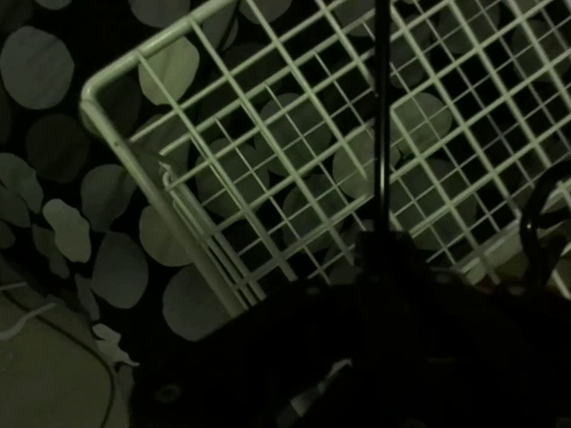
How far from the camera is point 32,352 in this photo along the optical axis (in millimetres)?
1244

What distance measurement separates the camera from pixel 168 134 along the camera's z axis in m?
0.517

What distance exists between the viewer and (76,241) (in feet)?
1.800

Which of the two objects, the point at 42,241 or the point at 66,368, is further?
the point at 66,368

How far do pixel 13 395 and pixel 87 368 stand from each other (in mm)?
205

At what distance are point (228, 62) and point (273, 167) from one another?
0.447 ft

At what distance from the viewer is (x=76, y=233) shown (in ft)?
1.787

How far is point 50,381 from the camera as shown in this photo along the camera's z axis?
125.0 centimetres

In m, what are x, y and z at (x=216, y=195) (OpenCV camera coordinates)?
(-0.083, -0.022, 0.529)

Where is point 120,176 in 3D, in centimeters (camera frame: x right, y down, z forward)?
(-19.2, -4.4, 51.8)

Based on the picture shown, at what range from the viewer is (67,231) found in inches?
21.67

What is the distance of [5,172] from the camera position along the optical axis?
56.0cm

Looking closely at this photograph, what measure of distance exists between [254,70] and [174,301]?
0.981 ft

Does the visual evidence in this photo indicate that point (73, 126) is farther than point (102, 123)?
Yes

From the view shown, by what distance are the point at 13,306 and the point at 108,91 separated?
0.992m

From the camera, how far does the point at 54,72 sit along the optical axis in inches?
20.04

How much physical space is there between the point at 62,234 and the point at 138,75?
0.220 metres

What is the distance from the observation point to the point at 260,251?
54.4cm

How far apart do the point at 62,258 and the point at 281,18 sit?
1.375ft

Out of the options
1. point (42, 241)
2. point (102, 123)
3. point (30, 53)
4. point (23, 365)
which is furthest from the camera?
point (23, 365)

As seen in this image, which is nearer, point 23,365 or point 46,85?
point 46,85

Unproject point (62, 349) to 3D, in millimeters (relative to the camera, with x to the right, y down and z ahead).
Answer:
(-622, 381, 1249)

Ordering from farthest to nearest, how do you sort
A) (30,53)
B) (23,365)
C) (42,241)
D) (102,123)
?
(23,365) > (42,241) > (30,53) > (102,123)
